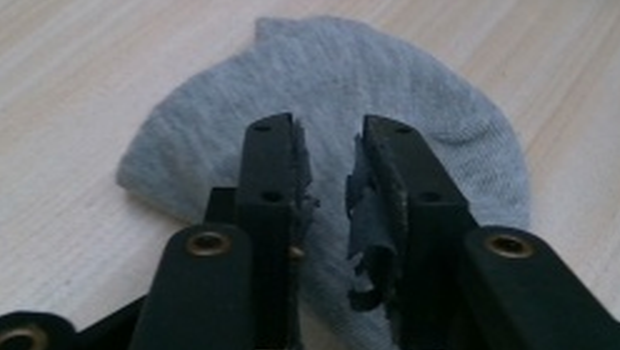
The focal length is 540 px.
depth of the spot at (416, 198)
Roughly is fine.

0.08 m.

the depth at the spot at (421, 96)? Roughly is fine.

0.13 m.

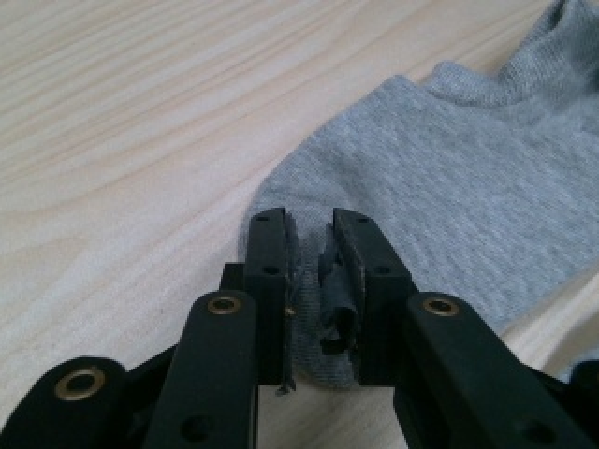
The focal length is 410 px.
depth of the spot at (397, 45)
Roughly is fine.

0.16 m.

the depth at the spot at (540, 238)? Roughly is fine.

0.11 m.

